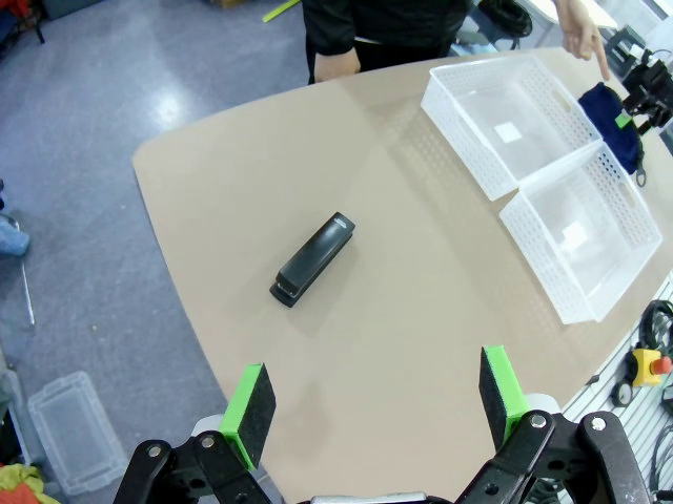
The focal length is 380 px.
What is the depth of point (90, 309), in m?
1.200
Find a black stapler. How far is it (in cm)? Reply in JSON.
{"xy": [312, 259], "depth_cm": 39.3}
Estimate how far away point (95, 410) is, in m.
1.076
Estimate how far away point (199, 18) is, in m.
1.828
